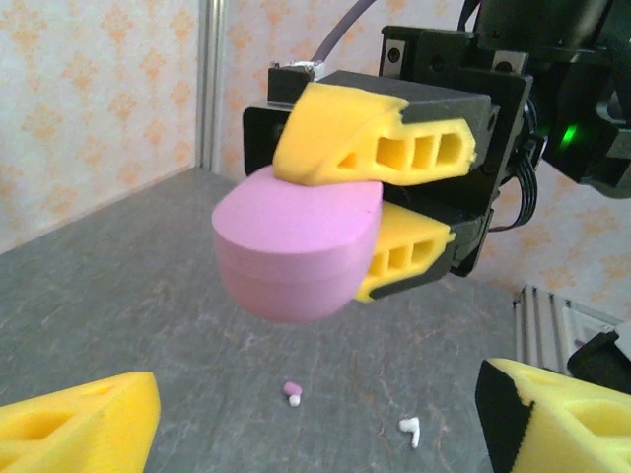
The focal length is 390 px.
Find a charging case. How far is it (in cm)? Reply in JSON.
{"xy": [286, 256], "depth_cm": 8.3}
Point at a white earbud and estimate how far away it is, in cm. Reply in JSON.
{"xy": [412, 428], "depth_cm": 43.1}
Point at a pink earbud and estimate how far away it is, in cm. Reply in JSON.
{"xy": [293, 393], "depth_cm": 43.6}
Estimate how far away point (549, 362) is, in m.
0.57
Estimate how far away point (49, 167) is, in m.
0.58
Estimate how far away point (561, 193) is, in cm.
63.7
